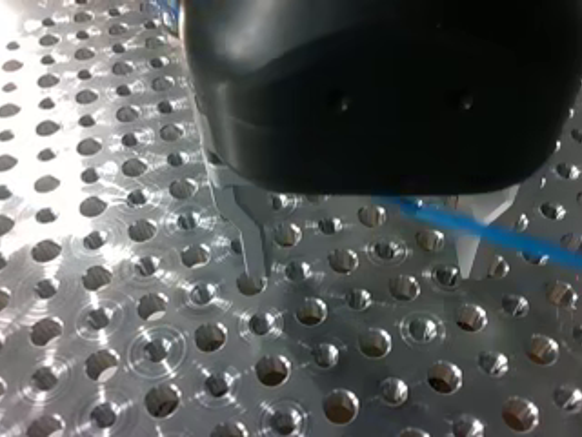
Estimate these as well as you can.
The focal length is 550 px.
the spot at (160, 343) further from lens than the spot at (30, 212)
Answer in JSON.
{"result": false}
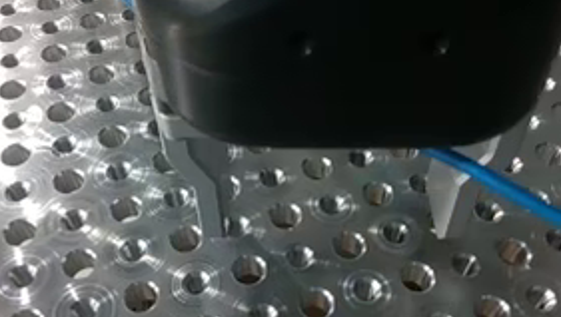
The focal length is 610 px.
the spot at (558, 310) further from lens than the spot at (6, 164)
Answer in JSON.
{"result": false}
